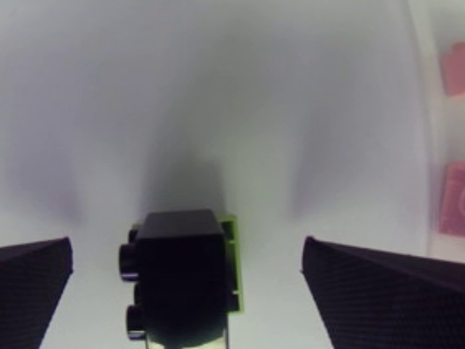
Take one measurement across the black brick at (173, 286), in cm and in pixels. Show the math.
True size: about 2.2 cm
Edges: (135, 289), (236, 282)
Apparent size = sqrt((236 - 135)^2 + (289 - 282)^2) = 101 px
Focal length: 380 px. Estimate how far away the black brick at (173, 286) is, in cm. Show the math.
Depth = focal length * true size / apparent size = 380 * 2.2 / 101 = 8.3 cm
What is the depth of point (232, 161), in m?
0.135
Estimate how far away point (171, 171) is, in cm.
13.4
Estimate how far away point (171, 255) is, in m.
0.078
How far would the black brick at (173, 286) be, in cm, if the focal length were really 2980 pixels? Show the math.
Depth = focal length * true size / apparent size = 2980 * 2.2 / 101 = 64.9 cm
